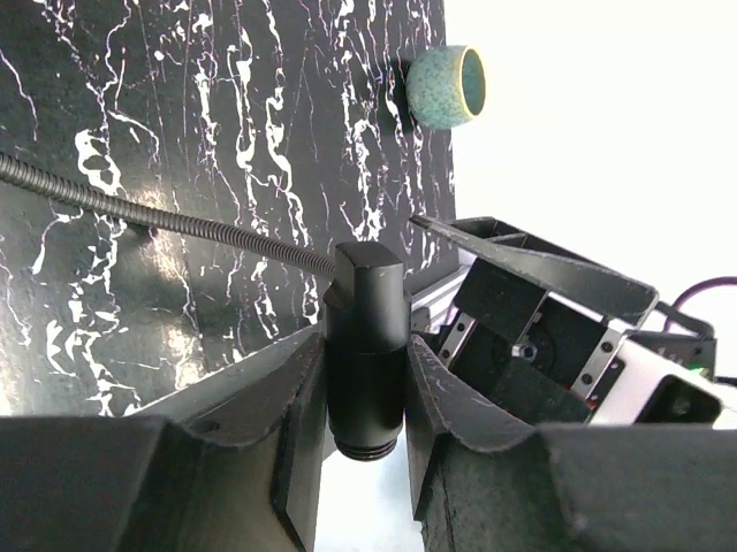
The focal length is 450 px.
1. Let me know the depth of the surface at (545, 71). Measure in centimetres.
about 68.3 centimetres
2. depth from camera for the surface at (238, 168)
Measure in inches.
about 15.6 inches
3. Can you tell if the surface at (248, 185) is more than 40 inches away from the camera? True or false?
false
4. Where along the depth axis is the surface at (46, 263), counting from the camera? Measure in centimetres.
about 28.0 centimetres
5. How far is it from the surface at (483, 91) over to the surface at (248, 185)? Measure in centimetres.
about 39.3 centimetres
